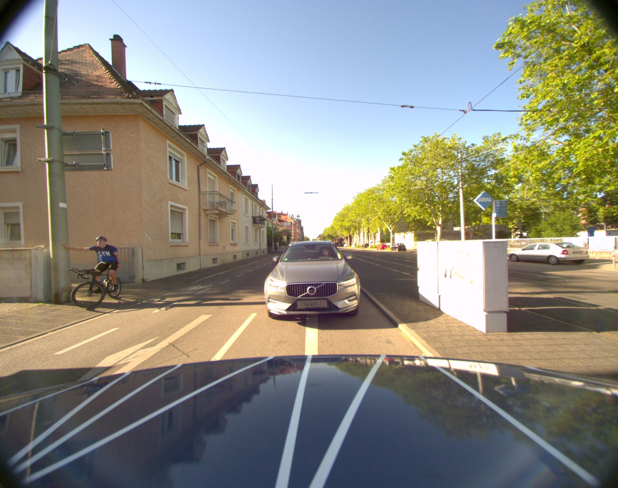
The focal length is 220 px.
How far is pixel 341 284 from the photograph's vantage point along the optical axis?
3.97 m

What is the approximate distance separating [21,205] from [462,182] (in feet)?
131

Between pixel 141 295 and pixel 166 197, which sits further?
pixel 166 197

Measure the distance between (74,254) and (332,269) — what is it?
7.22 m

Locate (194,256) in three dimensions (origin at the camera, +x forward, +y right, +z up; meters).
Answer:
(13.39, -7.15, -0.59)

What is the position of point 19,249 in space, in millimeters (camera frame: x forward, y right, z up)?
(9186, -12298, -114)

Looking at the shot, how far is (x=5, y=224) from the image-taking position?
9.44 meters

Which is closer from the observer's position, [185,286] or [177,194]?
[185,286]

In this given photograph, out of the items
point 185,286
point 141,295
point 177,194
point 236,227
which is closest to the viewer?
point 141,295

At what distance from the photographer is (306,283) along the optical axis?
13.0 feet

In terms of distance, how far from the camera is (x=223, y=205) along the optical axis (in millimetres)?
15444

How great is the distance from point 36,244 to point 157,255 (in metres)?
4.63

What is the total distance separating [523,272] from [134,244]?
17770 mm

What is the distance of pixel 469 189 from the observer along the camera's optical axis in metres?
29.8

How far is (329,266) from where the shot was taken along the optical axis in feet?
16.9

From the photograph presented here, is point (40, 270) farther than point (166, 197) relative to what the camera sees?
No

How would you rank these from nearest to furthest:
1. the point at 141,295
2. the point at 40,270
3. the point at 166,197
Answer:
the point at 40,270 < the point at 141,295 < the point at 166,197

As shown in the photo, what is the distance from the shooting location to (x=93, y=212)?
30.2 ft

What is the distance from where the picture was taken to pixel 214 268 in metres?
15.4

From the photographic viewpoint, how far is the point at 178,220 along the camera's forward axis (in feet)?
40.0

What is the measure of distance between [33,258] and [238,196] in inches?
654

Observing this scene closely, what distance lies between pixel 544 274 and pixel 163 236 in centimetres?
1762

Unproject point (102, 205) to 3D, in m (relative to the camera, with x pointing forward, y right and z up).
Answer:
(9.22, -8.83, 1.72)
